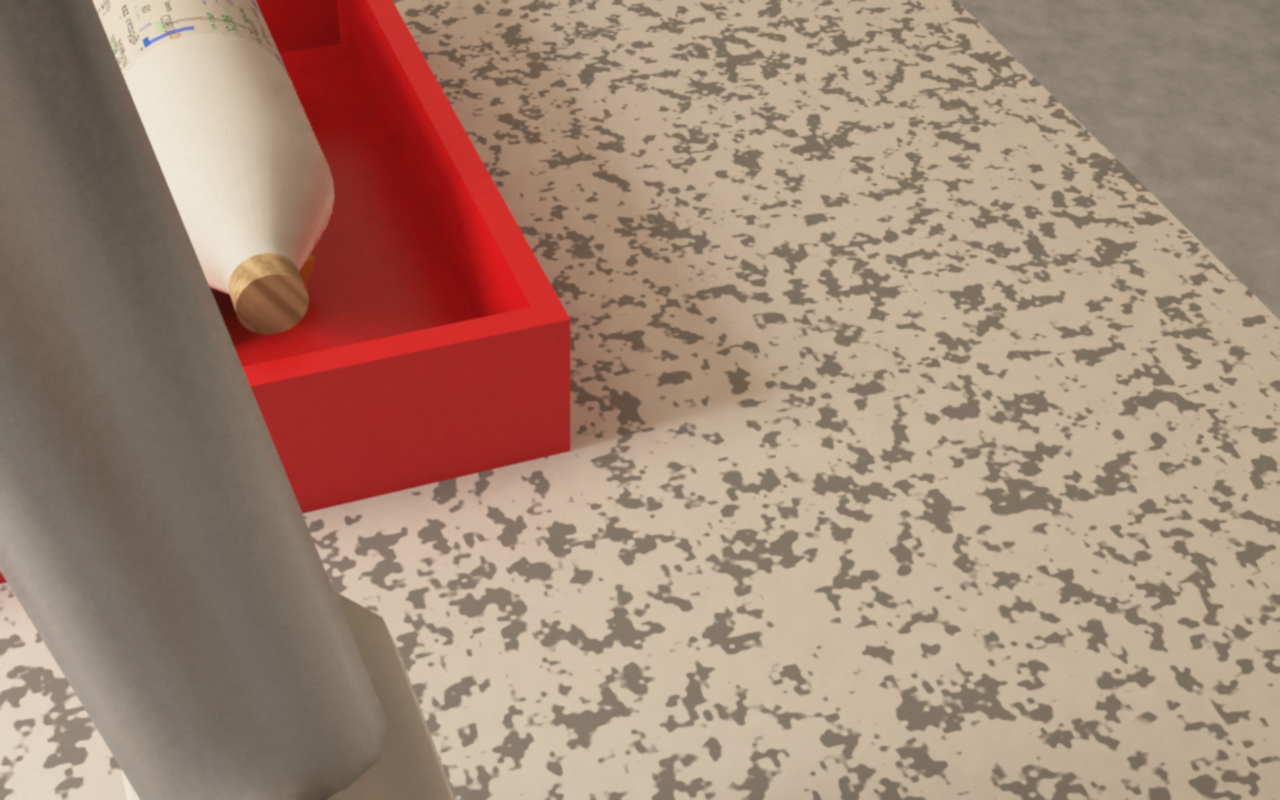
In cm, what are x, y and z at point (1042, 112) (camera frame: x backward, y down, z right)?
(-101.2, -16.7, 23.4)

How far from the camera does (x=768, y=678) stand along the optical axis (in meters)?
0.682

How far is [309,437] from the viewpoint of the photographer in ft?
2.363

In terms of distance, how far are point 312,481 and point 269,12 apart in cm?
39.2

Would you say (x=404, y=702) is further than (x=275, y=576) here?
Yes

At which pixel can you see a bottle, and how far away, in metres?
[228, 145], 0.739 metres

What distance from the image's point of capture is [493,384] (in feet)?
2.423

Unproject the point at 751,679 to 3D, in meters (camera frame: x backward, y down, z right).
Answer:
(-0.682, 0.110, 0.044)

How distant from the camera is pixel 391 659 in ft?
1.688

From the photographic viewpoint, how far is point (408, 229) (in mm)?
902

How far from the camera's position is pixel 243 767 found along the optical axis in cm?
42.7

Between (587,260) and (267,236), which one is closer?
(267,236)

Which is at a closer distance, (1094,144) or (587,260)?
(587,260)

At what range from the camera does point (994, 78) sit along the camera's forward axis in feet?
3.415

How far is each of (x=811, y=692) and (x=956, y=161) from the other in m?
0.398

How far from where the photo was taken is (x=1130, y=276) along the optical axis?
89.2 centimetres

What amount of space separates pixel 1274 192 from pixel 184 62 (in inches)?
84.43

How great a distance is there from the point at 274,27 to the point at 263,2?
18 mm
